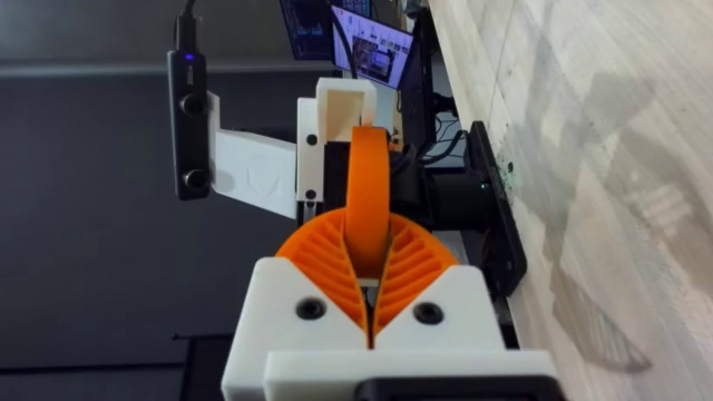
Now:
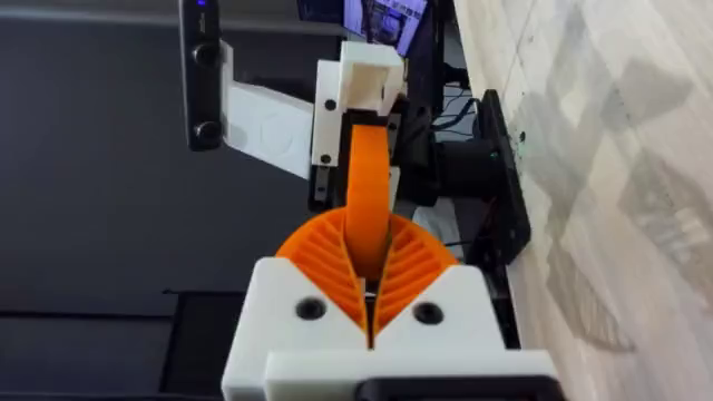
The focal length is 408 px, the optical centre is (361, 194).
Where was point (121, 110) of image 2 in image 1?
[126, 159]
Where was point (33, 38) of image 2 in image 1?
[40, 96]
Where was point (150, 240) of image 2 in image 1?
[158, 285]
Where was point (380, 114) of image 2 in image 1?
hidden
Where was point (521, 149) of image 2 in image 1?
[511, 180]
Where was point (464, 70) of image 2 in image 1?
[451, 100]
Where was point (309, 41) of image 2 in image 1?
[302, 81]
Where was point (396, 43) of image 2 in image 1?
[387, 77]
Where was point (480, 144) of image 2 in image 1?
[471, 175]
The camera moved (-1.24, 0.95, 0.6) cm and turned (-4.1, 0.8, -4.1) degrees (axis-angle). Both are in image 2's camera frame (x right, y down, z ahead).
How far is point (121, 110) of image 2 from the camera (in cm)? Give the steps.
Match in image 1: (126, 159)
Lens distortion: small
Corrected for the turn = (126, 159) rotated by (4.1, -0.8, 4.1) degrees = (120, 112)
Disparity in y = 112 − 110 = 2 px, too small to triangulate
Depth ≈ 284.2 cm
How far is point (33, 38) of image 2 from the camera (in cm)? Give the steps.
Match in image 1: (40, 96)
Lens distortion: small
Corrected for the turn = (40, 96) rotated by (4.1, -0.8, 4.1) degrees = (33, 39)
Disparity in y = 39 − 38 = 1 px, too small to triangulate
Depth ≈ 316.5 cm
